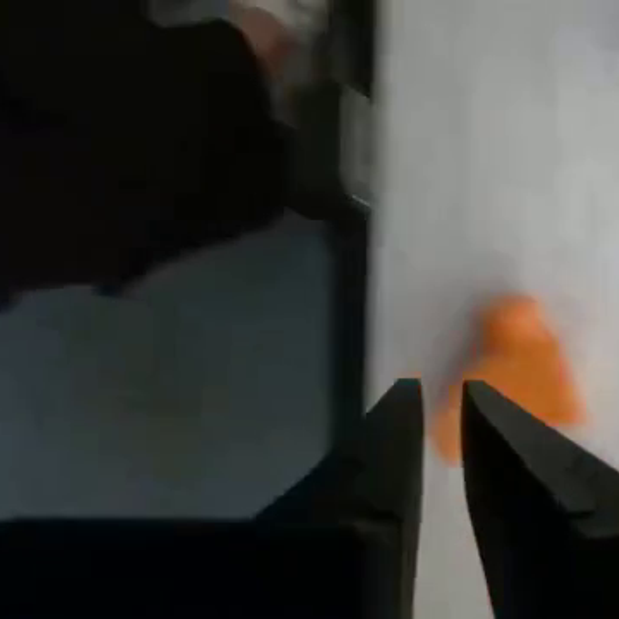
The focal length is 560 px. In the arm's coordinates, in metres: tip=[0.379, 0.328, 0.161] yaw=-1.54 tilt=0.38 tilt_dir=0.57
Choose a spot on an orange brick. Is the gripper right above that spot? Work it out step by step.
Orange brick: pixel (520, 372)
Where the gripper would land: (480, 339)
Error right in the image: about 0.018 m
Error up in the image: about -0.013 m
Image right, in the arm's axes = (cos(yaw), sin(yaw)) = (cos(-1.54), sin(-1.54)) = (0.031, -1.000)
Image up, in the arm's axes = (-sin(yaw), cos(yaw)) = (1.000, 0.031)
Move = error right * image right + error up * image up = 0.018 * (0.031, -1.000) + (-0.013) * (1.000, 0.031) = (-0.012, -0.018) m
Target = tip + move = (0.379, 0.328) + (-0.012, -0.018) = (0.367, 0.310) m
Distance to move = sqrt((-0.012)^2 + (-0.018)^2) = 0.022 m
Lined up (within 0.02 m)? 0.022 >= 0.02, so no
